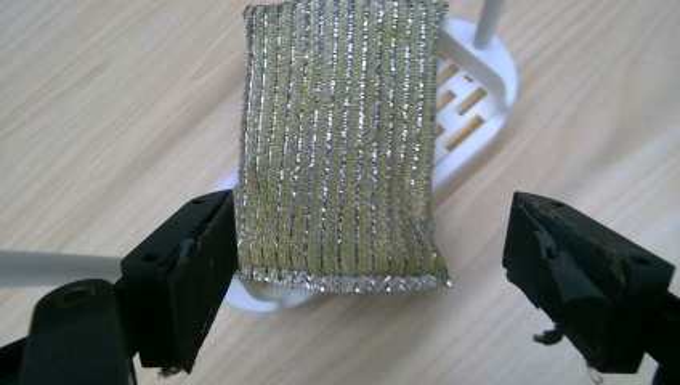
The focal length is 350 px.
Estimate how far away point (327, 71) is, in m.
0.15
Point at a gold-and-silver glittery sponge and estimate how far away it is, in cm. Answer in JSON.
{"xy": [340, 145], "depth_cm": 14.9}
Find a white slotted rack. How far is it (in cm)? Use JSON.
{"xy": [481, 97], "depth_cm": 16.2}
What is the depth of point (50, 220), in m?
0.20
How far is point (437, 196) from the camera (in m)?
0.17
